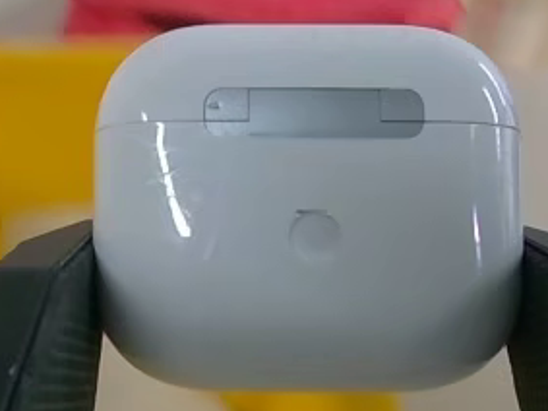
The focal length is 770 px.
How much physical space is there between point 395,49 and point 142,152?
0.03m

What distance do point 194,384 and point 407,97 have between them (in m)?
0.04

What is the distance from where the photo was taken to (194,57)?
0.09 meters

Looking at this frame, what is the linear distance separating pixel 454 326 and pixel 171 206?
3.5 centimetres

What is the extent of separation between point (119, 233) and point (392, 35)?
4.0 cm

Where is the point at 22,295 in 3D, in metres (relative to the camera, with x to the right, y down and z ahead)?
(-0.024, 0.009, 0.073)

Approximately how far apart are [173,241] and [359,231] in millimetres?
21

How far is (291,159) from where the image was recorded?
0.09m

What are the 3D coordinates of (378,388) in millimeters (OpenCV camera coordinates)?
(12, 22, 92)

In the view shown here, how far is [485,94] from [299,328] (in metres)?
0.04

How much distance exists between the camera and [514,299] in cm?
9.2

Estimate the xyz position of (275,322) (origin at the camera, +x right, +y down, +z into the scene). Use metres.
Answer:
(0.000, 0.013, 0.088)

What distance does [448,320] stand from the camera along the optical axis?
8.9 cm

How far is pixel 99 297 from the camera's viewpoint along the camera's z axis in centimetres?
9.2

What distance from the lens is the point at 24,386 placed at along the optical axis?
0.206 ft

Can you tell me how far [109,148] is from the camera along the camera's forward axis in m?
0.09

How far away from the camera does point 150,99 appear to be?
9.1 centimetres

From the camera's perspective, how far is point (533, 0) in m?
0.60
